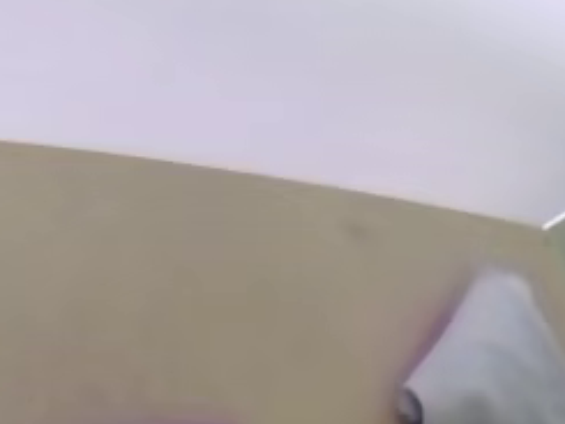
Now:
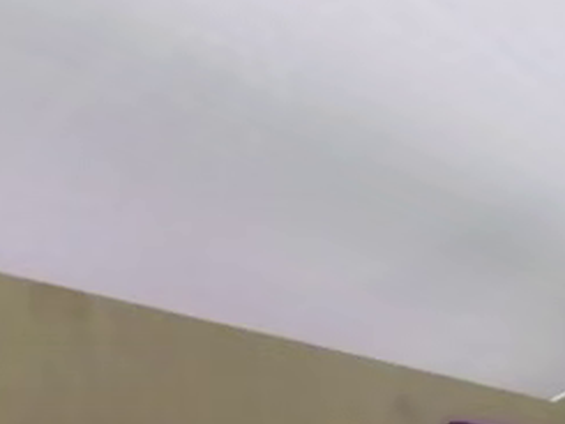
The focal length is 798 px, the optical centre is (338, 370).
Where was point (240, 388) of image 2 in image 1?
[175, 225]
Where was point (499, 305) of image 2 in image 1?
[463, 129]
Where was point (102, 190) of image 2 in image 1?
[9, 42]
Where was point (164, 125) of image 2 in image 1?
out of view
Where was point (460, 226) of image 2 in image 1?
[407, 41]
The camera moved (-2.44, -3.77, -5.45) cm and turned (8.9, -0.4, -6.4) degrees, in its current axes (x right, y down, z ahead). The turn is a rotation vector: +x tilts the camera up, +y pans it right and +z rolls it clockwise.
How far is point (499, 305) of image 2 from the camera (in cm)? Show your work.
In image 1: (463, 129)
Lens distortion: too large to triangulate
Estimated depth ≈ 90.4 cm
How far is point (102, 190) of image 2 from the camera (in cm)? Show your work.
In image 1: (9, 42)
Lens distortion: too large to triangulate
Estimated depth ≈ 57.6 cm
